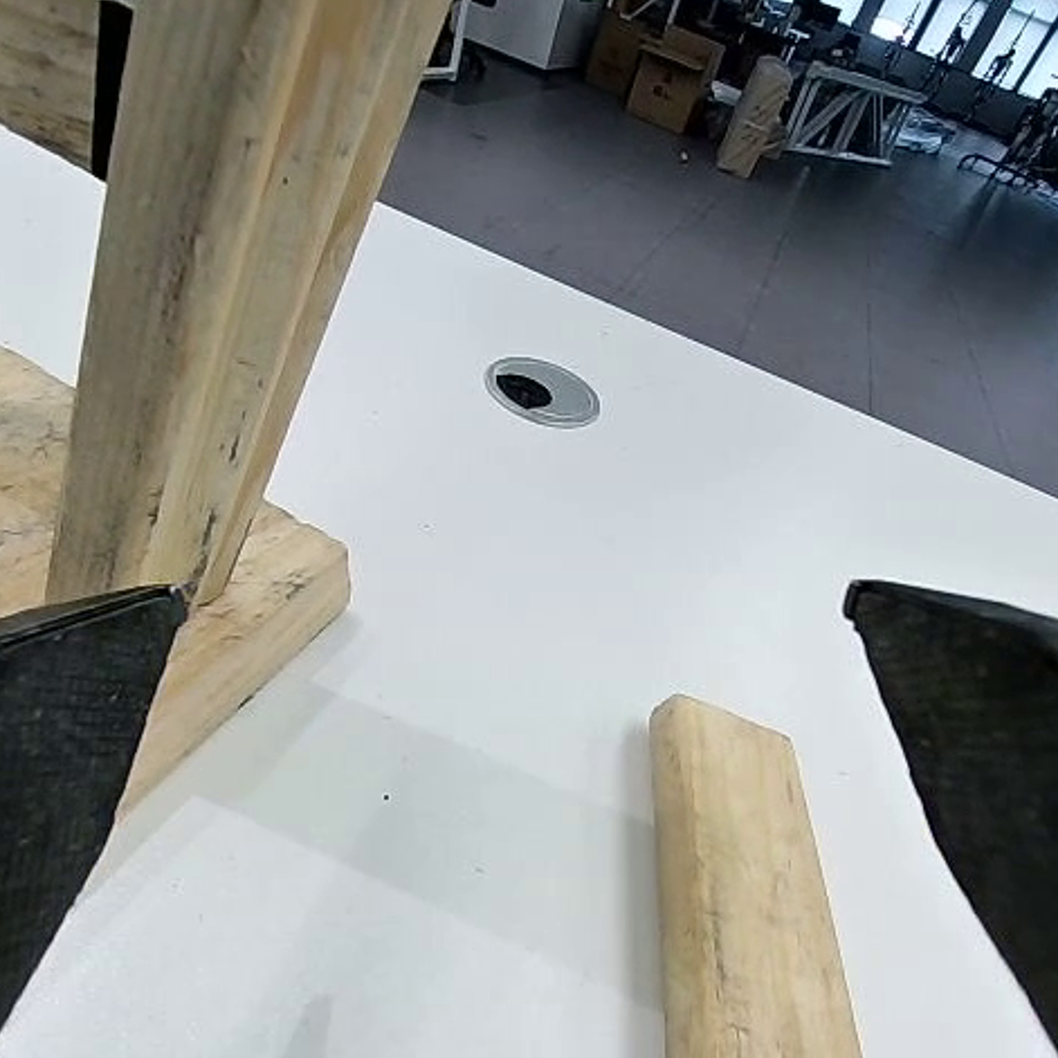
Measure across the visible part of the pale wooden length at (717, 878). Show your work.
Physical span ≈ 3.8 cm
Opposite edges: (656, 882), (820, 873)
Span in the image = √((820 − 656)² + (882 − 873)²) = 164 px
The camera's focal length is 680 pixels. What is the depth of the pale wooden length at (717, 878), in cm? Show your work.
Depth = focal length × physical span ÷ span in the image = 680 × 3.8 ÷ 164 = 15.8 cm
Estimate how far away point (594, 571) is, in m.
0.250
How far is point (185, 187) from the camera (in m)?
0.086
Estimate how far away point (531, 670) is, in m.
0.210
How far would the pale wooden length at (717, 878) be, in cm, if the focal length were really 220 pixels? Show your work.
Depth = focal length × physical span ÷ span in the image = 220 × 3.8 ÷ 164 = 5.1 cm
